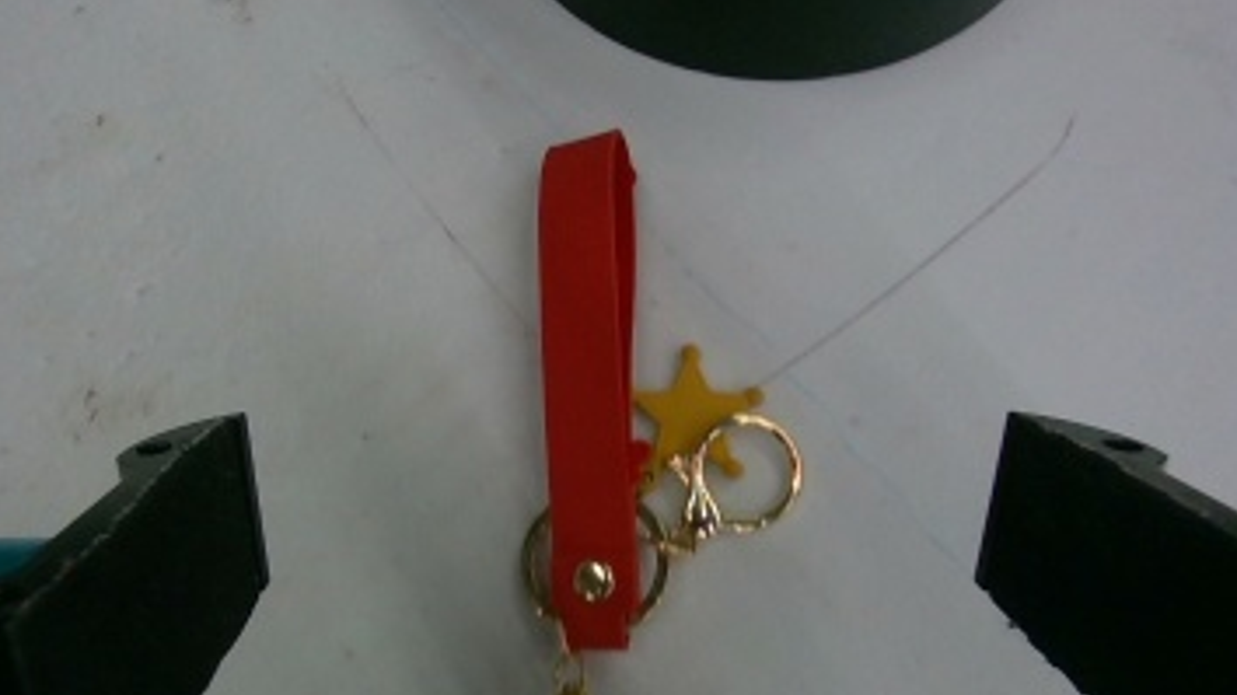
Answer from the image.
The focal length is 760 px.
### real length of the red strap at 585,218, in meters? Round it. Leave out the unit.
0.10

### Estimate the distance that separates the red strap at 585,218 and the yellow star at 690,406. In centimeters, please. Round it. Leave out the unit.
4

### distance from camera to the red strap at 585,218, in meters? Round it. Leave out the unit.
0.16

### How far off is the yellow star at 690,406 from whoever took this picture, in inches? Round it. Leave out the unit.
6

